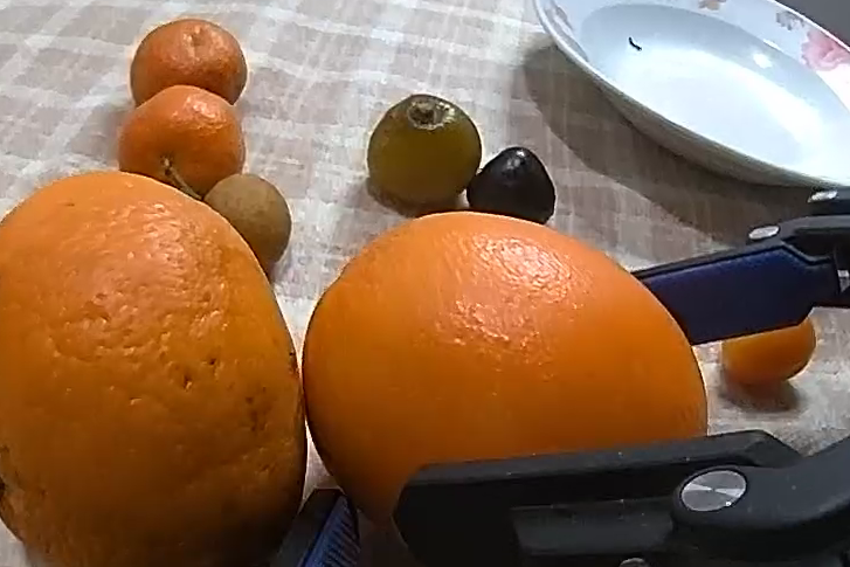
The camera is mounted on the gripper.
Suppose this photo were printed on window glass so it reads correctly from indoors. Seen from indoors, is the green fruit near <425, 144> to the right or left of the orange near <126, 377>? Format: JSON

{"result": "right"}

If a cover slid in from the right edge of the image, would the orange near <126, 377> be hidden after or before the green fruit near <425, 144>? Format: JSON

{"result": "after"}

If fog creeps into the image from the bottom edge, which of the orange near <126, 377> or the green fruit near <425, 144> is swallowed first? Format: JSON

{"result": "the orange"}

